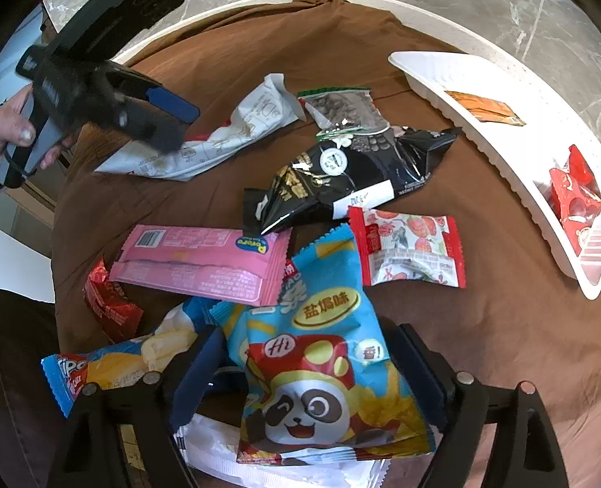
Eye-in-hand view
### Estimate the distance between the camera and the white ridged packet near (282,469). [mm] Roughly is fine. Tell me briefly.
Its depth is about 80 mm.

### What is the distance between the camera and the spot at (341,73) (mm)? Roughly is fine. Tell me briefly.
The spot at (341,73) sits about 218 mm away.

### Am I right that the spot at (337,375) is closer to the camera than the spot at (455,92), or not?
yes

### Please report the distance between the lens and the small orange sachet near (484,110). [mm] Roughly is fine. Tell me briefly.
About 176 mm from the camera.

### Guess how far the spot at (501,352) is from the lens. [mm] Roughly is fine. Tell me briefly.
That's 103 mm.

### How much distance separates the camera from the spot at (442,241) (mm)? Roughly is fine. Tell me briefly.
126 mm.

